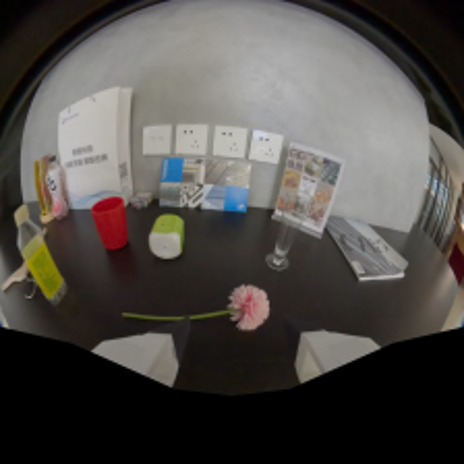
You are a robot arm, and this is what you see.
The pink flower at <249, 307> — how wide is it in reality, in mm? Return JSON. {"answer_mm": 50}
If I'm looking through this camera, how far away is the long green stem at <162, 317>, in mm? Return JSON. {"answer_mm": 210}
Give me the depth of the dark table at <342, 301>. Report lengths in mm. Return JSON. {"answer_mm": 264}
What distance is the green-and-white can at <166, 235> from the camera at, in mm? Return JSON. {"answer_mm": 282}
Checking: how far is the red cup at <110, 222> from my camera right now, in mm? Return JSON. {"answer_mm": 270}
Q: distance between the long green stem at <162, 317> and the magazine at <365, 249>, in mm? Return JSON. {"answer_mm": 507}
